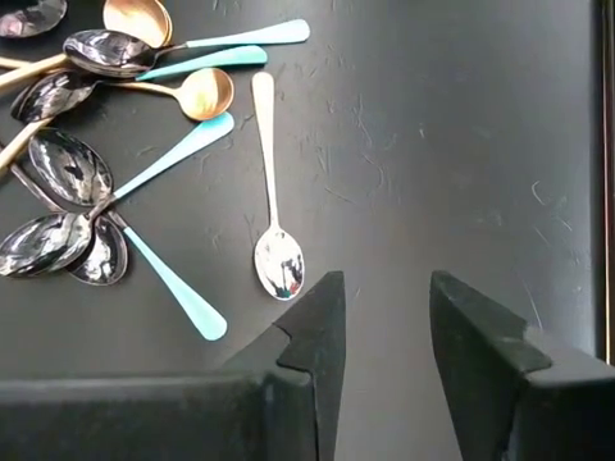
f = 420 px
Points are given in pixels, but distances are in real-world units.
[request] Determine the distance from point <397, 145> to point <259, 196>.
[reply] Approximately 0.126 meters.
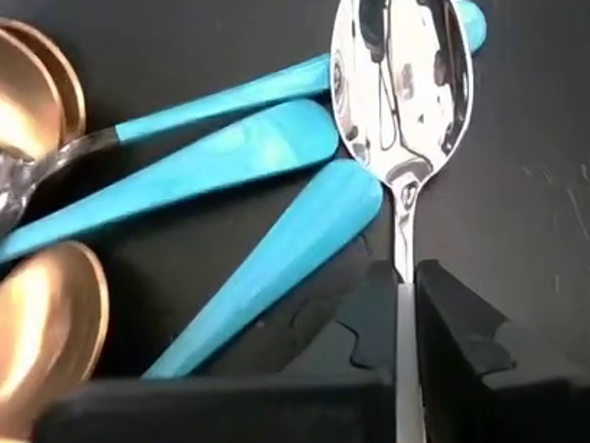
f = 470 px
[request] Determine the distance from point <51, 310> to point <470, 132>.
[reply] Approximately 0.108 meters.
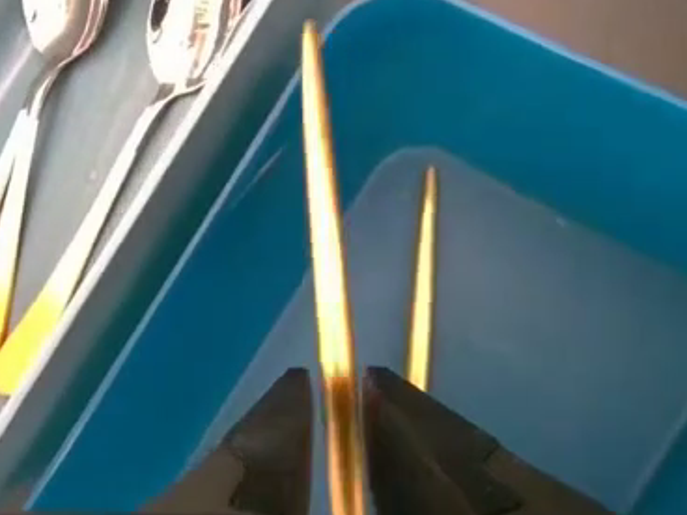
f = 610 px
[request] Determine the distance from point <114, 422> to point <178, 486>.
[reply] Approximately 0.080 meters.
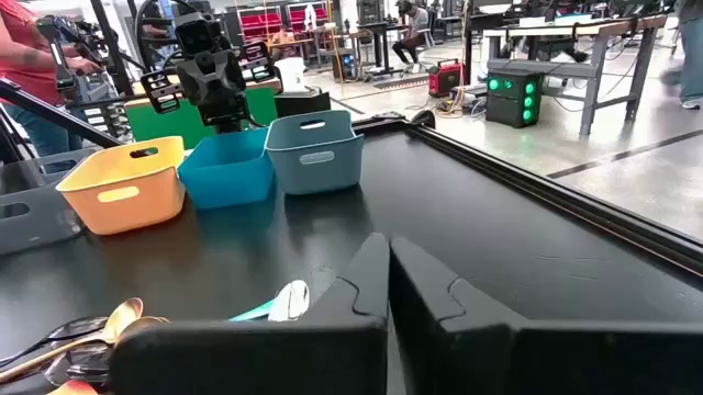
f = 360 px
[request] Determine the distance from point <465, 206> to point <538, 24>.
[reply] Approximately 3.266 meters.
